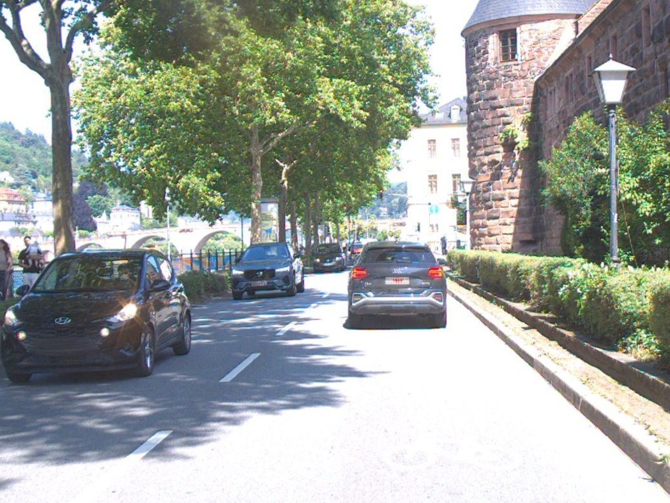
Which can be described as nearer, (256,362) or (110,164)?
(256,362)

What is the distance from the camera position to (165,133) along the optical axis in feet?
165

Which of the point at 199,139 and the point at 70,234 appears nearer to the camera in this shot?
the point at 70,234

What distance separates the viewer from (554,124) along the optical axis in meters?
46.8

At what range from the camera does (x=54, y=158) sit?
1015 inches

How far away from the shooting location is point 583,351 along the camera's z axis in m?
12.2

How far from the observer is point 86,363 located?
1250cm

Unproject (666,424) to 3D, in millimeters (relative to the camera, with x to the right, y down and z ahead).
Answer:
(2455, 1223, 7555)

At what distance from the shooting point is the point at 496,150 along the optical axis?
51.1 meters

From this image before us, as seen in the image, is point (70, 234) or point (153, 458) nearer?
point (153, 458)

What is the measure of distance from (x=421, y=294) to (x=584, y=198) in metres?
16.5

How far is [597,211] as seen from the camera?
2661 centimetres

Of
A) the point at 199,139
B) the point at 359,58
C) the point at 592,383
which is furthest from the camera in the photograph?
the point at 199,139

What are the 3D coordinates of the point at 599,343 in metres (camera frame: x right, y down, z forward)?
(3.00, 0.99, 11.59)

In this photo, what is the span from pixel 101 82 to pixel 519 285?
3596 centimetres

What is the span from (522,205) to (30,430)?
4300cm

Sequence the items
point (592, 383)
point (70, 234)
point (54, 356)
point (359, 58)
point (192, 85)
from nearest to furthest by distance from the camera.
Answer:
1. point (592, 383)
2. point (54, 356)
3. point (70, 234)
4. point (192, 85)
5. point (359, 58)

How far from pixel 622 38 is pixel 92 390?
26.4 m

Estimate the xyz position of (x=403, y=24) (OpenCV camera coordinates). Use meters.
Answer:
(3.57, -11.09, 53.06)

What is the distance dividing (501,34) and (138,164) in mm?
20216

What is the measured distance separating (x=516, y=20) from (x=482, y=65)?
108 inches

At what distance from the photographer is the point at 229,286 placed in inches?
1493

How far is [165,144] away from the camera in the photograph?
49964 millimetres
